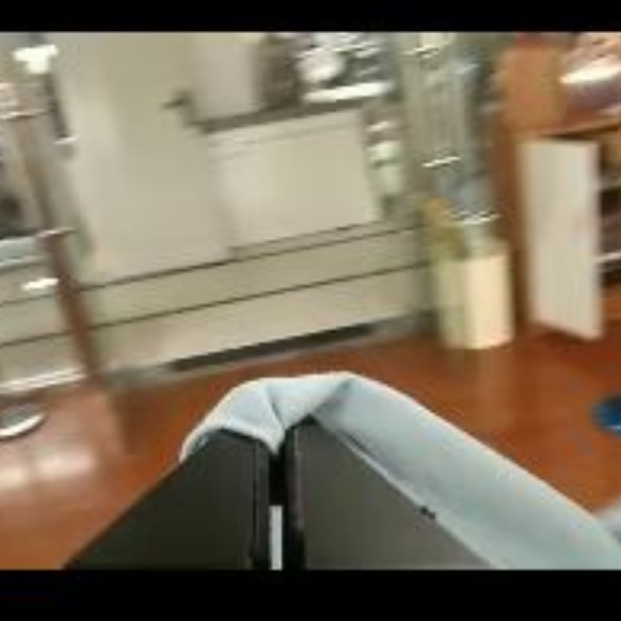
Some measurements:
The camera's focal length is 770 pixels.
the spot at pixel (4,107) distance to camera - 6.4 feet
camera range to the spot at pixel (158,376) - 7.8 feet
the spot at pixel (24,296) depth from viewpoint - 7.3 feet
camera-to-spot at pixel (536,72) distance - 6.9 feet
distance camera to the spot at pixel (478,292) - 7.4 feet
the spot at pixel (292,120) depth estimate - 6.8 feet
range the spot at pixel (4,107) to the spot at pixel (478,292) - 4.6 feet
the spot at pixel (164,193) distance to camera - 6.9 feet
